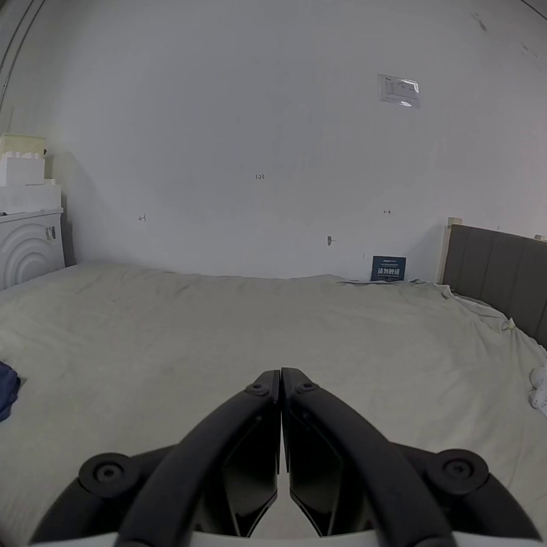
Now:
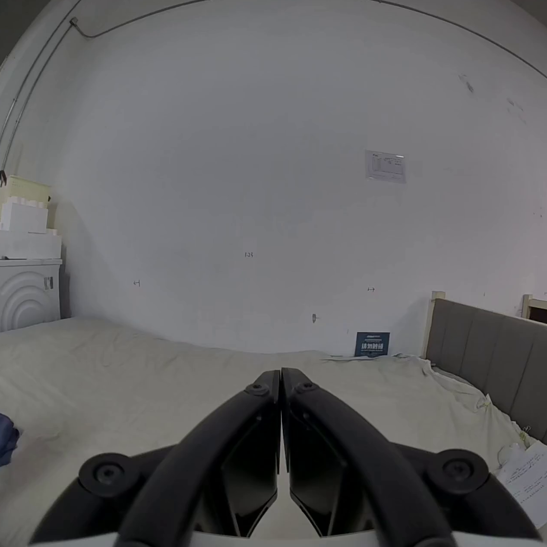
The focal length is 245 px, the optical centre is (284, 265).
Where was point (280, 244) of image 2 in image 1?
[292, 165]
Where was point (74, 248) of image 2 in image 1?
[75, 195]
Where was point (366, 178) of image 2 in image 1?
[379, 100]
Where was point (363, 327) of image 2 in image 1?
[379, 251]
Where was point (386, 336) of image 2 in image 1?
[402, 261]
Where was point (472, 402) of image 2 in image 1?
[496, 324]
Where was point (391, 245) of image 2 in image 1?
[406, 167]
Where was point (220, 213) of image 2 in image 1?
[227, 136]
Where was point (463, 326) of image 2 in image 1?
[483, 249]
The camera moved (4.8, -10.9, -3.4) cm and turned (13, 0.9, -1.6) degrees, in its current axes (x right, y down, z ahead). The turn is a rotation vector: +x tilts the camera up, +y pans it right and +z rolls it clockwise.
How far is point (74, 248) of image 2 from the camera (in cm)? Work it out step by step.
Same point in image 1: (75, 195)
Lens distortion: too large to triangulate
Depth ≈ 125.3 cm
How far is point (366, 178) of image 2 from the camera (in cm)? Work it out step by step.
Same point in image 1: (379, 100)
Lens distortion: too large to triangulate
Depth ≈ 116.9 cm
